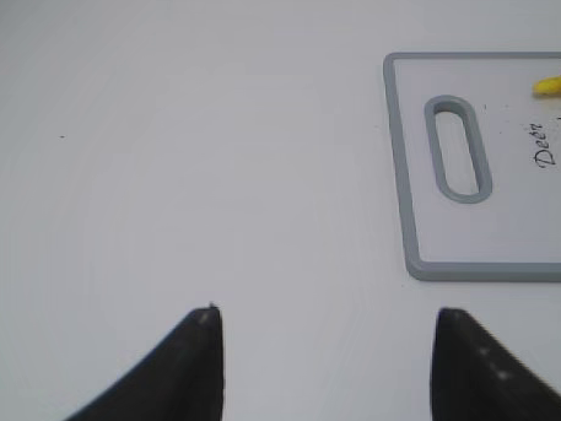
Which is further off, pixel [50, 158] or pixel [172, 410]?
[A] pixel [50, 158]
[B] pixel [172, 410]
[A] pixel [50, 158]
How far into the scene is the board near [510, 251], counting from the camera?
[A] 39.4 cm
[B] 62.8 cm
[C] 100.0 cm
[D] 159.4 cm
[A] 39.4 cm
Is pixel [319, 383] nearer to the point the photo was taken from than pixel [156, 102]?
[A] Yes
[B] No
[A] Yes
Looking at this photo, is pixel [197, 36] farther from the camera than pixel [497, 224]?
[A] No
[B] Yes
[B] Yes
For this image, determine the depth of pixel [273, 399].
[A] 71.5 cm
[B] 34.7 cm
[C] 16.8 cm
[B] 34.7 cm
